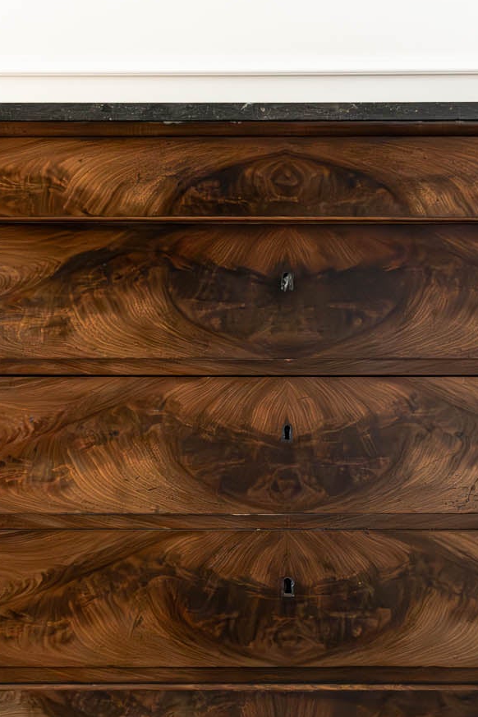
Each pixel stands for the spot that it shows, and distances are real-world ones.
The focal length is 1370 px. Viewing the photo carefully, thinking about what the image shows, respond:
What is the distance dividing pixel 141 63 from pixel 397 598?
3.20 feet

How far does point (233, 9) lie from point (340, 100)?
0.96ft

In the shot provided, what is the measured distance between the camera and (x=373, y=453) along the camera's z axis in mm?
1717

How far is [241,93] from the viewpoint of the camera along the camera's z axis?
7.18 ft

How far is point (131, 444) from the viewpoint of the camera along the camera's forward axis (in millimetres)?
1728

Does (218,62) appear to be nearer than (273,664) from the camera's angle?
No

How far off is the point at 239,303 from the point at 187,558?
328 mm

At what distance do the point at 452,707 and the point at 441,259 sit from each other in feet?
1.85

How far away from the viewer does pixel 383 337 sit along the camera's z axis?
67.8 inches

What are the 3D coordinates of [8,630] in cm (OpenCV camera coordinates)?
(-29, 35, 173)

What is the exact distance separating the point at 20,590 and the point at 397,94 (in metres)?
1.00

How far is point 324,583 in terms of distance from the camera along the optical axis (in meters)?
1.71

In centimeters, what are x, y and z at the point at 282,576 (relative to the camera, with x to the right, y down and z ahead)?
(5, 28, 172)

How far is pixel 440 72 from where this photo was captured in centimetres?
217

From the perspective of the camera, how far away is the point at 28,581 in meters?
1.73

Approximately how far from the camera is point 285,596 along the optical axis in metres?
1.71

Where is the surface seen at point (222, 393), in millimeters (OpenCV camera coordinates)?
(-20, 45, 1728)

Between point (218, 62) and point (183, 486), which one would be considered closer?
point (183, 486)

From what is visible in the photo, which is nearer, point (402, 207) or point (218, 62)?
point (402, 207)

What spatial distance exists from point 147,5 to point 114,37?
0.07 meters

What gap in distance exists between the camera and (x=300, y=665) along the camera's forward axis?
5.63ft
